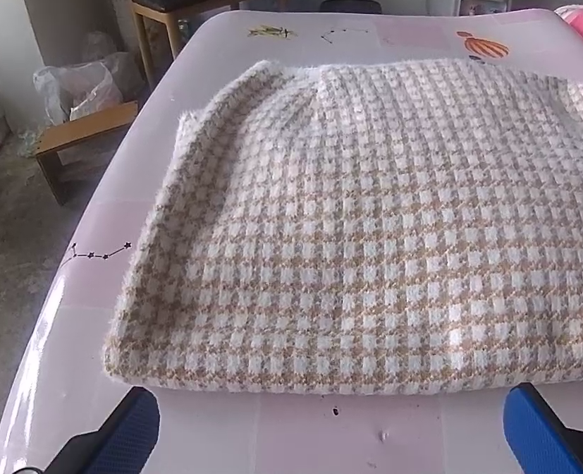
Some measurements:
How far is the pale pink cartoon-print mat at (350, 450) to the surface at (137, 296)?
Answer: 14.0 centimeters
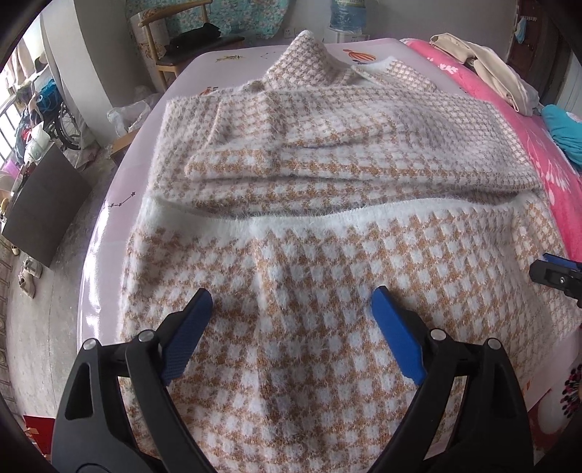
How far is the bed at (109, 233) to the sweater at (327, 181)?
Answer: 20.9 centimeters
